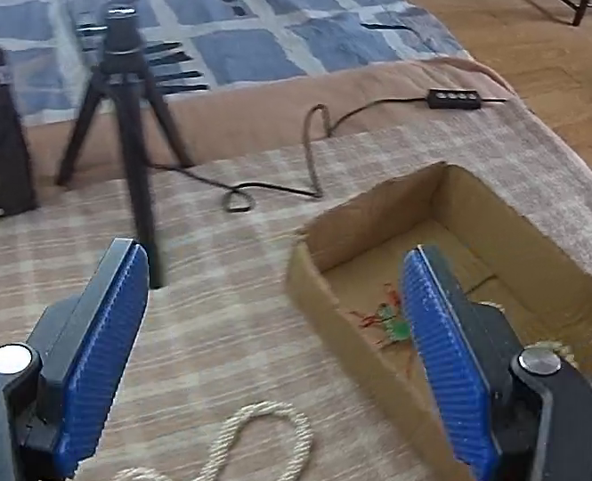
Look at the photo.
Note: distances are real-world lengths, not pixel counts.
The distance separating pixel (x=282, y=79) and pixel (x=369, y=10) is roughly 260 mm.
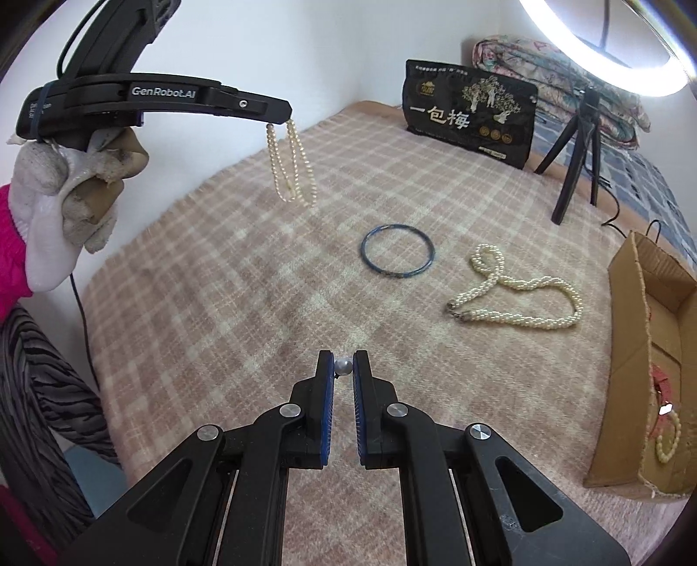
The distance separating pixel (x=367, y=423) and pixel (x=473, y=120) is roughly 451 mm.
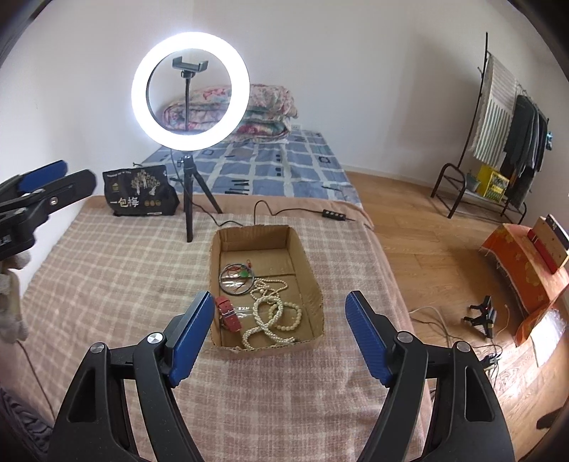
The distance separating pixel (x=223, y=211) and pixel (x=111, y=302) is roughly 381 mm.
